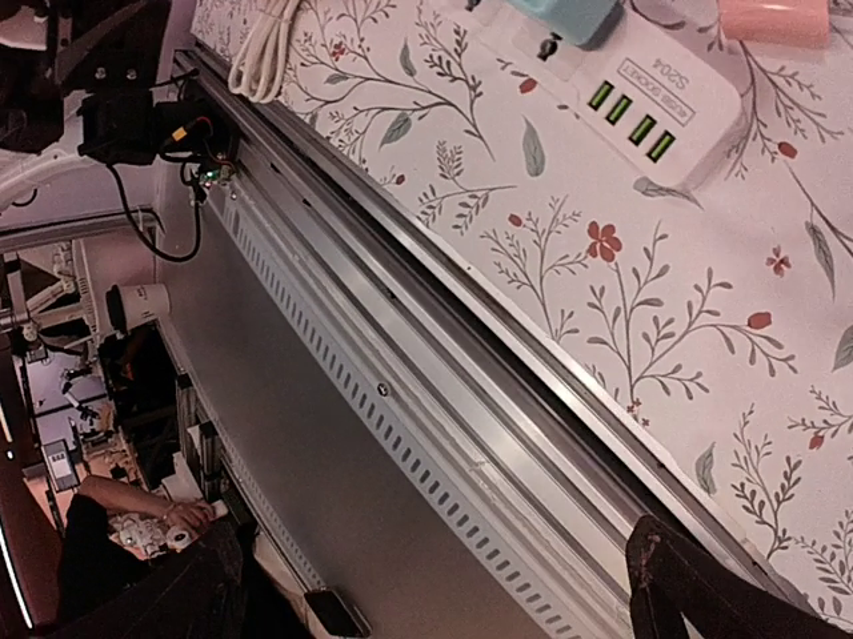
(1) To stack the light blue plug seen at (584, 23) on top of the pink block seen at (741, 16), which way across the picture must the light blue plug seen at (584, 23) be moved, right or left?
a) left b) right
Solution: b
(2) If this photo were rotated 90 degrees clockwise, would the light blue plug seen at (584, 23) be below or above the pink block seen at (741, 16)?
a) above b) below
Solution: a
